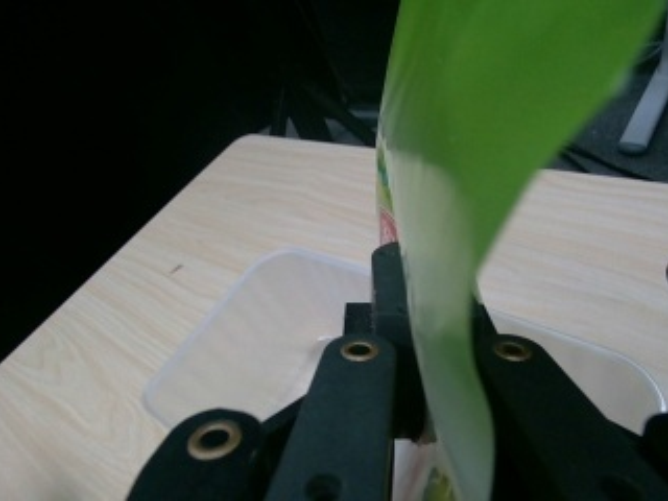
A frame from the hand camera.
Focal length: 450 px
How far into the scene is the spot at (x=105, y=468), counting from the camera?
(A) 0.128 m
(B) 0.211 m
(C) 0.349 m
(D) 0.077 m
(C)
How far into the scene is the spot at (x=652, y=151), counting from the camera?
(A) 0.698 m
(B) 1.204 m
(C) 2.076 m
(B)
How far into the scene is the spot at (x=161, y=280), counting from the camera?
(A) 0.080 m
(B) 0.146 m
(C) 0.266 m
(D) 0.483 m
(D)
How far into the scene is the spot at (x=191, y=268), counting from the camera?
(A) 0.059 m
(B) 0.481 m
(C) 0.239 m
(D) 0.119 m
(B)
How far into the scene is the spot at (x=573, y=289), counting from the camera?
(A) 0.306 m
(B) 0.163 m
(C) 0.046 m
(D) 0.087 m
(A)
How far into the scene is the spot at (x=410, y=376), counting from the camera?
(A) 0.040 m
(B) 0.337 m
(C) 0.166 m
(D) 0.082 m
(D)
